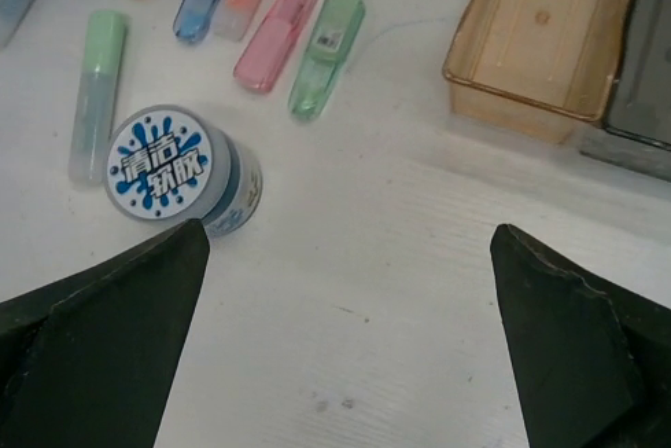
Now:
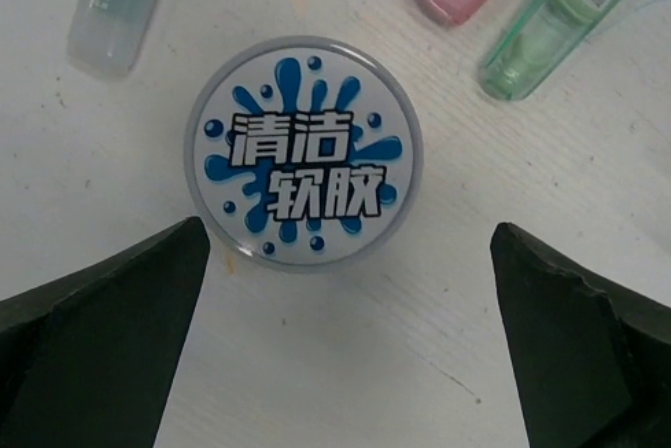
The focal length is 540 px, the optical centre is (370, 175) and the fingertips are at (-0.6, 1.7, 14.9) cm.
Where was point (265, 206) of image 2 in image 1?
[149, 194]
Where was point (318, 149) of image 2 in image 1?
[163, 156]
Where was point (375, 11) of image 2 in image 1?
[224, 102]
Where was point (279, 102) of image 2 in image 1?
[138, 144]
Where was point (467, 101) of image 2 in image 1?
[290, 130]
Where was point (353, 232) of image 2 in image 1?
[194, 186]
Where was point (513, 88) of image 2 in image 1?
[310, 111]
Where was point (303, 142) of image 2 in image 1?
[156, 156]
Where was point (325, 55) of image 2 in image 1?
[152, 114]
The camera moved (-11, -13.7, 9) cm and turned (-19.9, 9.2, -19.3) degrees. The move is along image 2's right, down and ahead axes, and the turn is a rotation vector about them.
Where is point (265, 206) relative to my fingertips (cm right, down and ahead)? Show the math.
In image 1: (149, 194)
Lens distortion: small
With the camera's turn undone = (149, 194) rotated by (19.9, -9.2, 19.3) degrees = (60, -109)
Disparity in y = -109 - 206 = -315 px
Pixels from centre = -109 - 175 = -284 px
Depth = (focal length × move down - pixels from centre × move ahead) / disparity = (540 × (-13.7) - (-284) × 9) / (-315) = (-7398 - (-2556)) / (-315) = -4842 / (-315) = 15.4 cm
Right of the camera = (x - centre x) × depth / focal length = (265 - 370) × 15.4 / 540 = -3.0 cm
Down from the camera = (y - centre y) × depth / focal length = (206 - 175) × 15.4 / 540 = 0.9 cm
Offset = (right, down, depth) - fingertips = (-3.0, 0.9, 15.4) - (-0.6, 1.7, 14.9) = (-2.4, -0.8, 0.5) cm
Between the fingers? maybe
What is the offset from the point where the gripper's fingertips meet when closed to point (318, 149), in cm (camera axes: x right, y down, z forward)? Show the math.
In image 1: (163, 156)
Lens distortion: small
With the camera's turn undone = (163, 156) rotated by (19.9, -9.2, 19.3) degrees = (85, -150)
Disparity in y = -150 - 149 = -299 px
Pixels from centre = -150 - 175 = -325 px
Depth = (focal length × move down - pixels from centre × move ahead) / disparity = (540 × (-13.7) - (-325) × 9) / (-299) = (-7398 - (-2925)) / (-299) = -4473 / (-299) = 15.0 cm
Right of the camera = (x - centre x) × depth / focal length = (318 - 370) × 15.0 / 540 = -1.4 cm
Down from the camera = (y - centre y) × depth / focal length = (149 - 175) × 15.0 / 540 = -0.7 cm
Offset = (right, down, depth) - fingertips = (-1.4, -0.7, 15.0) - (-0.6, 1.7, 14.9) = (-0.8, -2.4, 0.1) cm
Between the fingers? no
